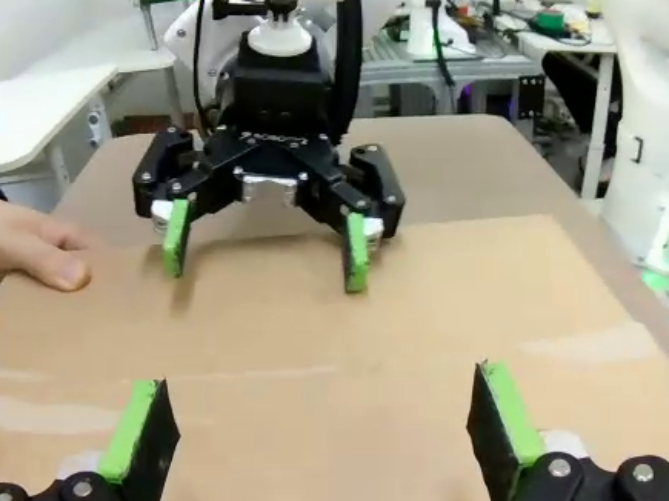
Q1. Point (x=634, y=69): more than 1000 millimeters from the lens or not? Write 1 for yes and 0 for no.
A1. 0

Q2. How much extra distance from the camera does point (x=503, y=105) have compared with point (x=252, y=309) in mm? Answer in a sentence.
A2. Depth difference is 1635 millimeters.

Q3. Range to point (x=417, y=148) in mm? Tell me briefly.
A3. Close to 689 millimeters.

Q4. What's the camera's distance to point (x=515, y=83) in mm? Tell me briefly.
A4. Looks like 1689 millimeters.

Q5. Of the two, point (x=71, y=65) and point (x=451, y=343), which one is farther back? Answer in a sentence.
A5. That would be point (x=71, y=65).

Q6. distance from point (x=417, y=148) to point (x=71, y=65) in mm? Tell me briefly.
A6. About 1501 millimeters.

